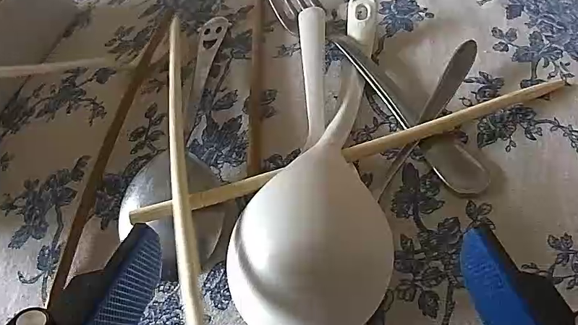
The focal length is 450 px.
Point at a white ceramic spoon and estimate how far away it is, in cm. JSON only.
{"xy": [311, 252], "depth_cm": 12.4}
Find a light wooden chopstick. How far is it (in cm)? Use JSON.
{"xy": [459, 118], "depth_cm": 17.2}
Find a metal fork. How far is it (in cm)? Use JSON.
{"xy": [459, 170], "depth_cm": 16.2}
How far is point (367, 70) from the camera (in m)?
0.206
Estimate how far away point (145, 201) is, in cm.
15.7
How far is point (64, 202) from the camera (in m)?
0.175
